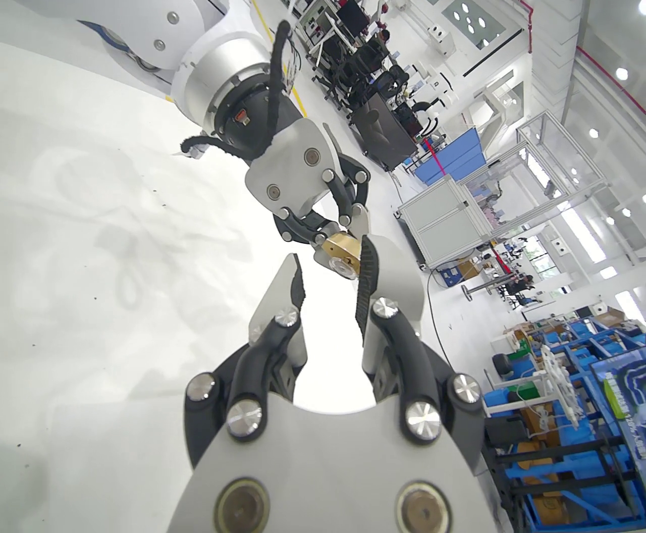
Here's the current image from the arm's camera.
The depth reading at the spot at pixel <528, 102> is 5.72 meters.
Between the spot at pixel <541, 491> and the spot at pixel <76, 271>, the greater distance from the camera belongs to the spot at pixel <541, 491>.
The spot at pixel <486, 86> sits 5.58 meters from the camera.
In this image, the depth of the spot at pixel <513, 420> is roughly 1.64 meters.
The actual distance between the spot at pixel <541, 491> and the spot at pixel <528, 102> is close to 7.84 meters.
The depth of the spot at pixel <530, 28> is 4.50 meters.
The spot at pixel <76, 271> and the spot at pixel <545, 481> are 3.08 meters apart.
